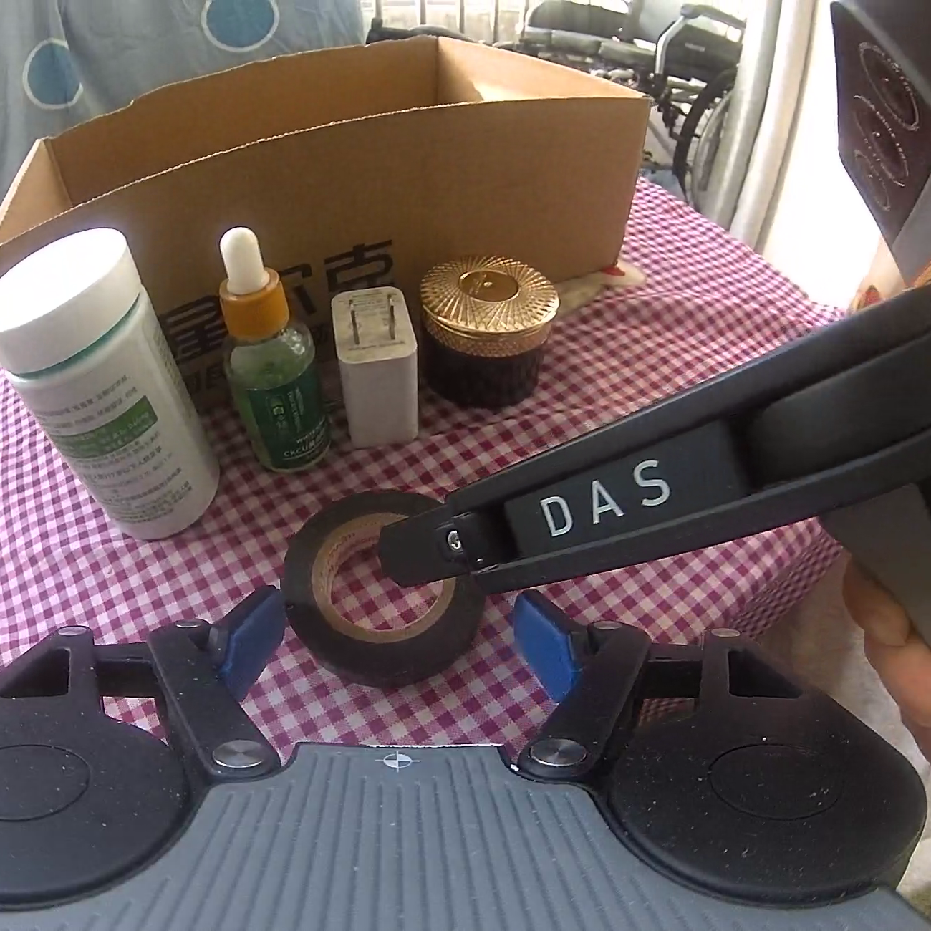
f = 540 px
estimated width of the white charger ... 25 mm
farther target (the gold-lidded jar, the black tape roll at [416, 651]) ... the gold-lidded jar
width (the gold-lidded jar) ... 47 mm
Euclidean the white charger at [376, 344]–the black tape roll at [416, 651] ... 98 mm
